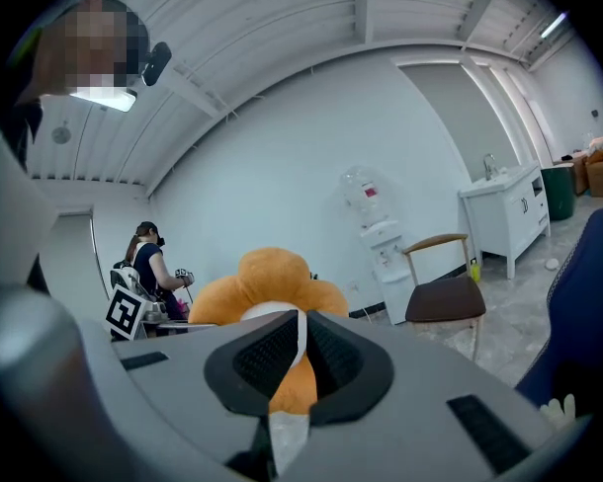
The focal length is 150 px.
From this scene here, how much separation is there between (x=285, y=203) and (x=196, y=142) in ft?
5.29

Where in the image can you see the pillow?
(268, 282)

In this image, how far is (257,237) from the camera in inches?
57.77

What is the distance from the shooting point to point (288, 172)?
1313 mm

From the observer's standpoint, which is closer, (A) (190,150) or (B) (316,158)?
(B) (316,158)

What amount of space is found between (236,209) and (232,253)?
47.5 centimetres

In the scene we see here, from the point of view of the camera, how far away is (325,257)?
1329 millimetres

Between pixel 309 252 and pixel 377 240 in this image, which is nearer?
pixel 377 240

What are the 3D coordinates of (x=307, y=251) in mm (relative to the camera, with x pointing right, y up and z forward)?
(59, -95, 1362)

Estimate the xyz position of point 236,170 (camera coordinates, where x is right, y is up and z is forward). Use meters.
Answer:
(-0.694, 0.751, 1.440)

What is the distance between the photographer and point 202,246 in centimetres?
167.4

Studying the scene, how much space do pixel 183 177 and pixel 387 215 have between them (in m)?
2.45

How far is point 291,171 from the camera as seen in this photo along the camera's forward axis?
1305 millimetres

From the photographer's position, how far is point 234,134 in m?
1.40

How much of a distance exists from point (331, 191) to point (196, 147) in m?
1.88

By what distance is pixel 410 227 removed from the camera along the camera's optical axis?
111.6 centimetres

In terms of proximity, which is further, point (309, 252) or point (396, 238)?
point (309, 252)

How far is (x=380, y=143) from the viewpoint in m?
1.08
